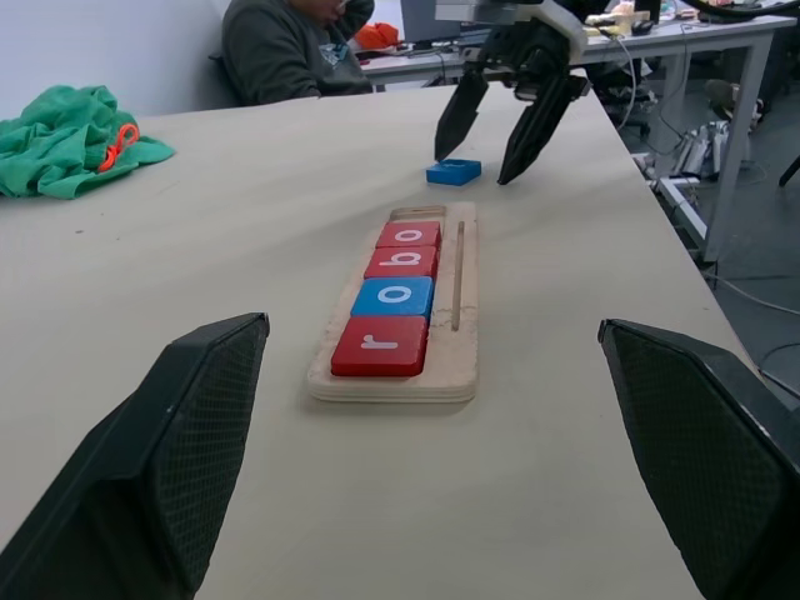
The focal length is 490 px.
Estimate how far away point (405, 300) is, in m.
0.21
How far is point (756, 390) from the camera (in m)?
0.07
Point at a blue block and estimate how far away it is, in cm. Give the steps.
Location: (393, 296)
Edge pixels: (358, 295), (432, 296)
Apparent size = √((432 − 358)² + (296 − 295)²) = 74 px
True size ≈ 3.3 cm
Distance = focal length × true size ÷ apparent size = 490 × 3.3 ÷ 74 = 21.9 cm
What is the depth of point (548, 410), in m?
0.17
